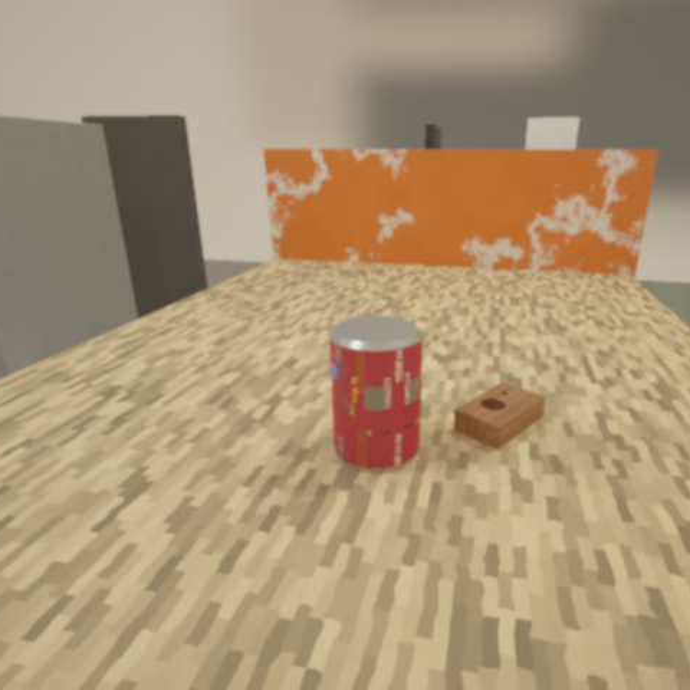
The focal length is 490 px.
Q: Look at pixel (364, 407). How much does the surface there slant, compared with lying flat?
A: 90 deg
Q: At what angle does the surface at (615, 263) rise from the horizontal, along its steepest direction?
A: 90 deg
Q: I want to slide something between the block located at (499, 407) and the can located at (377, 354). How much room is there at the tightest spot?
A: 1.5 in
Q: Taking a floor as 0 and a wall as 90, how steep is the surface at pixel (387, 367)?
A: 90 deg
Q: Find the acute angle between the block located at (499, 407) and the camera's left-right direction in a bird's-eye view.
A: 42 deg
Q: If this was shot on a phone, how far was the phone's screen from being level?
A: 69 deg
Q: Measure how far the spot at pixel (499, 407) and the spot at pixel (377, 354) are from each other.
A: 6.6 in
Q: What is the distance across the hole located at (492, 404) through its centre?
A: 0.9 in
